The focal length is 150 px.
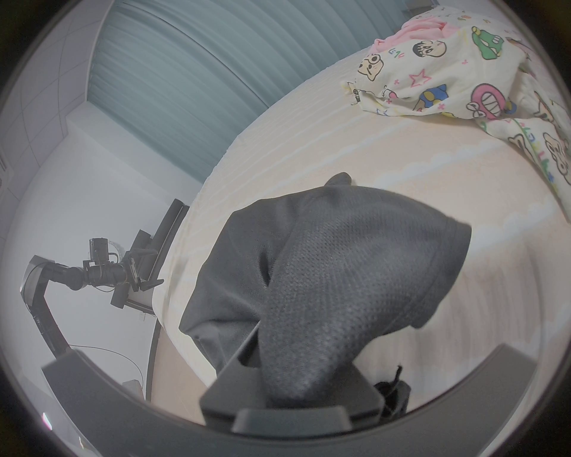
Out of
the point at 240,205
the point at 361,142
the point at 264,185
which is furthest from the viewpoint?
the point at 240,205

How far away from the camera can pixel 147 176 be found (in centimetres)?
159.8

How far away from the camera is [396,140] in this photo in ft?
0.435

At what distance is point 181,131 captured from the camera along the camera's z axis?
147.3 cm

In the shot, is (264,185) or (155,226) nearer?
(264,185)

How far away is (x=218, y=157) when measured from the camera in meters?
1.800

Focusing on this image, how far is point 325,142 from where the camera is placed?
8.70 inches

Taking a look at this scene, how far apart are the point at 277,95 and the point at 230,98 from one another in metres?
0.454

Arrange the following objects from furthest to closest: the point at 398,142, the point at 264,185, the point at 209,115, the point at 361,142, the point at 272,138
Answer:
the point at 209,115 → the point at 272,138 → the point at 264,185 → the point at 361,142 → the point at 398,142

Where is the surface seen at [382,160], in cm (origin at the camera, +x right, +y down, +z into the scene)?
(10.2, -7.1, 13.5)

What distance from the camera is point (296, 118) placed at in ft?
1.253

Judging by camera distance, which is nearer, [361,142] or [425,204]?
[425,204]

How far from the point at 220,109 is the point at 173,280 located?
1.652m

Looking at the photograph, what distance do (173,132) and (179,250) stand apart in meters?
1.873

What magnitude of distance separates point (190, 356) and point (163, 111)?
225.9cm

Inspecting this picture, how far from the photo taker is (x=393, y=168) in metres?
0.123

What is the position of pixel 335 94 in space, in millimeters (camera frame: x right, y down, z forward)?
(130, -350, 309)

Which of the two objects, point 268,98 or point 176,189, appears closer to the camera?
point 268,98

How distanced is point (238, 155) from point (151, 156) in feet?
6.858

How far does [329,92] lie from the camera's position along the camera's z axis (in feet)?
1.132

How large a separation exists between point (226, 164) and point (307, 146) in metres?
0.588

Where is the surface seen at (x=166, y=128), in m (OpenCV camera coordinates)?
(-1.478, -1.254, 1.418)

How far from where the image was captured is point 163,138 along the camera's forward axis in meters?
1.524
